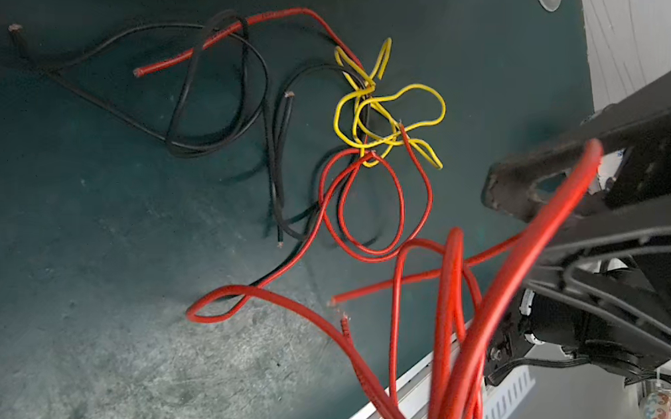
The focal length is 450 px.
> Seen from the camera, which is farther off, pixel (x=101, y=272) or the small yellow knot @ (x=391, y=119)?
The more distant is the small yellow knot @ (x=391, y=119).
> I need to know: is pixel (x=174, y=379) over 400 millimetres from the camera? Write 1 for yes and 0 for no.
0
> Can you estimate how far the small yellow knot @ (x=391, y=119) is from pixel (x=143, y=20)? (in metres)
0.172 metres
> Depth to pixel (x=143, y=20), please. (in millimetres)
The camera is 254 millimetres from pixel (x=143, y=20).
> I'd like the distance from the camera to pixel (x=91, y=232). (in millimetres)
238 millimetres, roughly.
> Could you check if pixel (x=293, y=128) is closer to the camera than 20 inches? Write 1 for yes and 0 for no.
1
